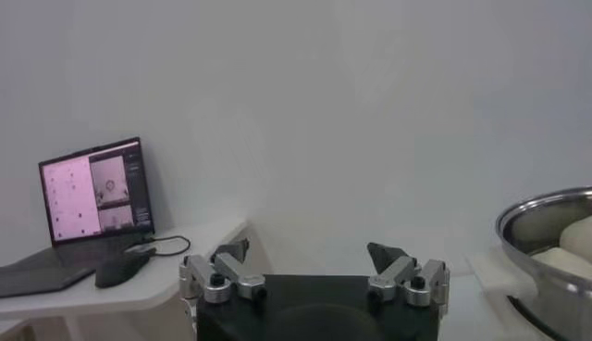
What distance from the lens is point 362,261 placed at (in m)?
0.715

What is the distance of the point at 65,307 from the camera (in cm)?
47.0

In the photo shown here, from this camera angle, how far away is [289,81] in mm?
704

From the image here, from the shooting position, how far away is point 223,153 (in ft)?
2.510

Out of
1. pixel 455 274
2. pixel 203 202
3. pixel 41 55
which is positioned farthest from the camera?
pixel 41 55

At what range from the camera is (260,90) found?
28.46 inches

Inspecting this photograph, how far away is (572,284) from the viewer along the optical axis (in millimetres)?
254

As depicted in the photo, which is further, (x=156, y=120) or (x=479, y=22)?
(x=156, y=120)

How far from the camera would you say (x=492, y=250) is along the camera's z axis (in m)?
0.362

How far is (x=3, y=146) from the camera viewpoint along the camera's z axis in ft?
3.070

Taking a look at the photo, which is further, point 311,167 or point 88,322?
point 88,322

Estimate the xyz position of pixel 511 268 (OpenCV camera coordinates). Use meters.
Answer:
(0.228, 0.098, 0.320)

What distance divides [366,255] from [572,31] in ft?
1.930

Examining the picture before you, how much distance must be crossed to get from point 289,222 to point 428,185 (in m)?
0.328

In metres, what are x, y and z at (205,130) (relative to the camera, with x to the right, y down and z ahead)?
(-0.227, -0.114, 0.768)

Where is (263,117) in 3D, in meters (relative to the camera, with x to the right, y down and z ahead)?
(-0.079, -0.139, 0.729)

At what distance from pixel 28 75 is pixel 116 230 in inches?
20.92

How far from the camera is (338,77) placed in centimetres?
67.7

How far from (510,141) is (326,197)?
397mm

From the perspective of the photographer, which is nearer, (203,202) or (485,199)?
(485,199)

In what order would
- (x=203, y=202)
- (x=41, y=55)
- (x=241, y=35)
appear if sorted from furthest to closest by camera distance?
(x=41, y=55) > (x=203, y=202) > (x=241, y=35)

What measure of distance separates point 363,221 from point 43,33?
3.306 ft

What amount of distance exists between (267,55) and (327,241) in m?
0.459
